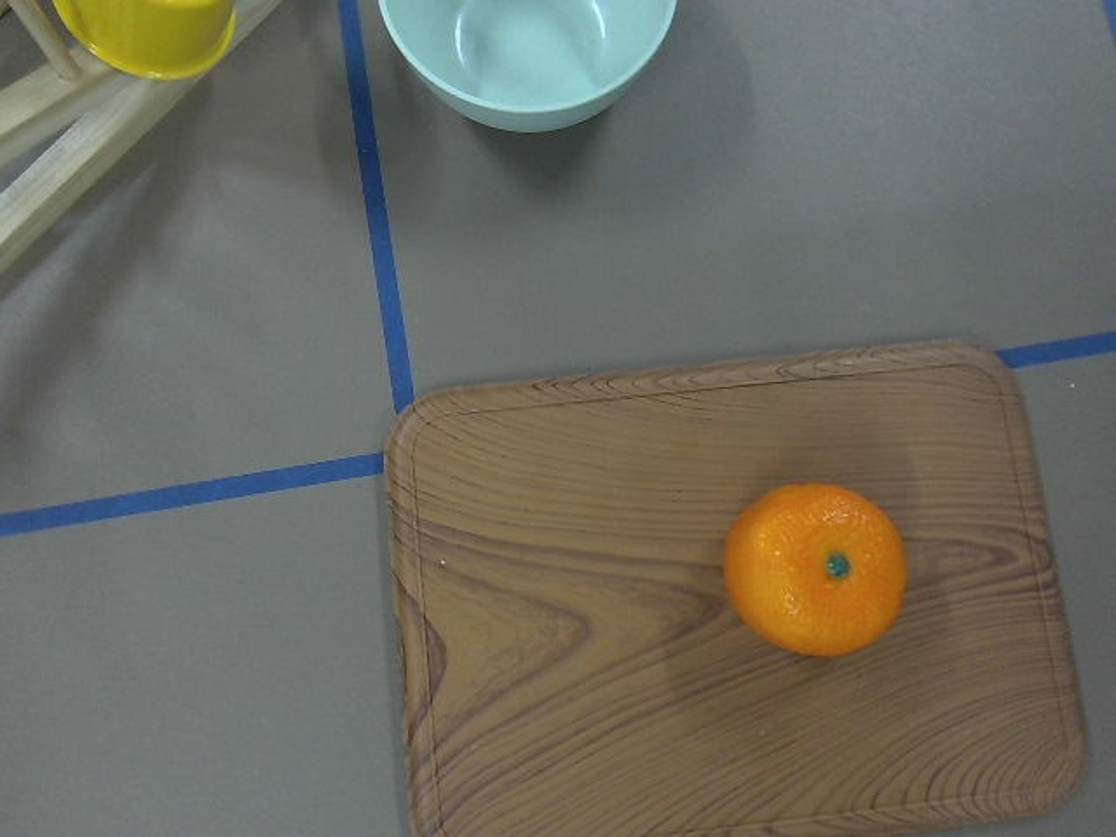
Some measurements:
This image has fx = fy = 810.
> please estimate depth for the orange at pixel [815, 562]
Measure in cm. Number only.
31.8
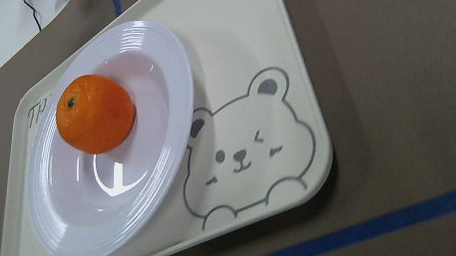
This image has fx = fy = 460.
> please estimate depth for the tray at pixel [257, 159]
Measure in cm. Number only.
32.9
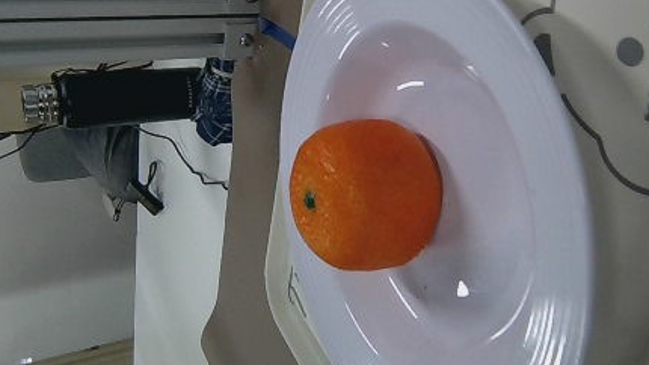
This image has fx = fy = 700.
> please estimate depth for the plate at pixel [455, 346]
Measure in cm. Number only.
32.1
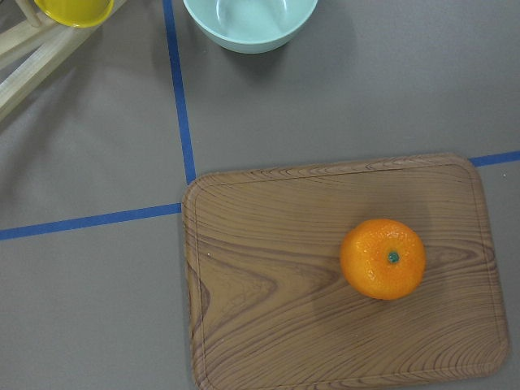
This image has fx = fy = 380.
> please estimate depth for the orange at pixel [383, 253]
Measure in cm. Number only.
31.6
